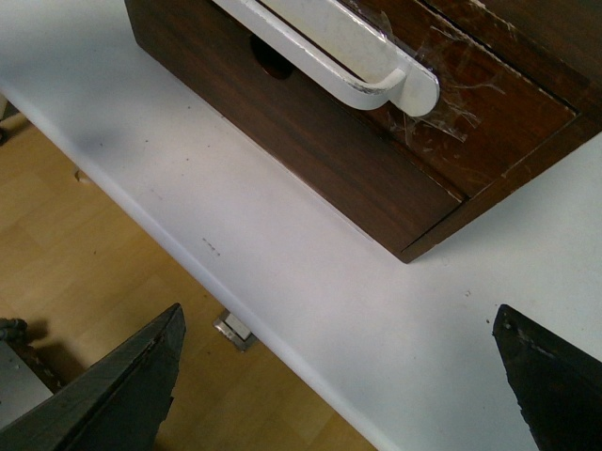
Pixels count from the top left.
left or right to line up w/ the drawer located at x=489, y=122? right
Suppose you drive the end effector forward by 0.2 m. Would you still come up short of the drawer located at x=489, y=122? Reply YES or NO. NO
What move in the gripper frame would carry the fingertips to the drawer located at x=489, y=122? right: 0.088 m / up: 0.022 m / forward: 0.117 m
